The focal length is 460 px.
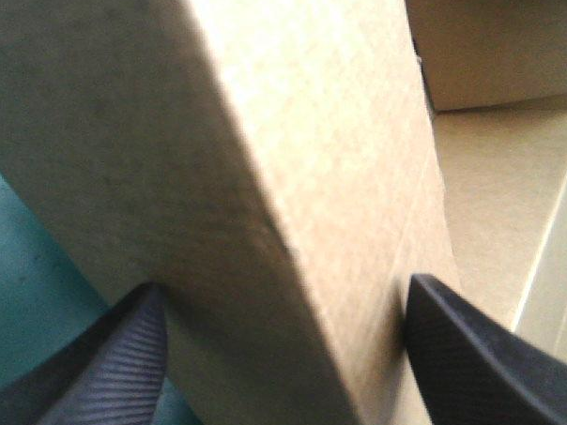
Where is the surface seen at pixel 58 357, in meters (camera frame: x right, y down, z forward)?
(-0.040, 0.026, 0.084)

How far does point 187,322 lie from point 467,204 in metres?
0.205

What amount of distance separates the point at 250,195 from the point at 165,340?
0.058 meters

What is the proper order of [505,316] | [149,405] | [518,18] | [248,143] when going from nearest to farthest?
[248,143], [149,405], [505,316], [518,18]

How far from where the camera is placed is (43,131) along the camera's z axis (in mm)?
106

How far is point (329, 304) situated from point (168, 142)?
44 mm

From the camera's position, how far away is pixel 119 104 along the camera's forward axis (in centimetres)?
8.0

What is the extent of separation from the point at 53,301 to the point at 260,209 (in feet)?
0.725

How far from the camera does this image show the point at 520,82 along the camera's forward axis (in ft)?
1.107

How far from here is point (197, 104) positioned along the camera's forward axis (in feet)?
0.224

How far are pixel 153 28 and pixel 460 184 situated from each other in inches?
10.82

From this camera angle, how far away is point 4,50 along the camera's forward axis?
0.092 meters

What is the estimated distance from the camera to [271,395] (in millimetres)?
134

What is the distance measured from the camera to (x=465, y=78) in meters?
0.359

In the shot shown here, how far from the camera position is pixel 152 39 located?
0.212 feet

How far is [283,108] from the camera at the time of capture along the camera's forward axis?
7.9cm

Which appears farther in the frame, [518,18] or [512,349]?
[518,18]

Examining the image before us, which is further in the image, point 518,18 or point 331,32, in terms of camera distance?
point 518,18

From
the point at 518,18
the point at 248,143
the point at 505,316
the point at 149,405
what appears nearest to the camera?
the point at 248,143

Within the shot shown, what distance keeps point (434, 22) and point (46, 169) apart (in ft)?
1.026

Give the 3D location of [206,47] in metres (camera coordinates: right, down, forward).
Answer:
(-0.011, -0.023, 0.064)

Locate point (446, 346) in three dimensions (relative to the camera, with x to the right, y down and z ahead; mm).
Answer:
(33, 27, 96)
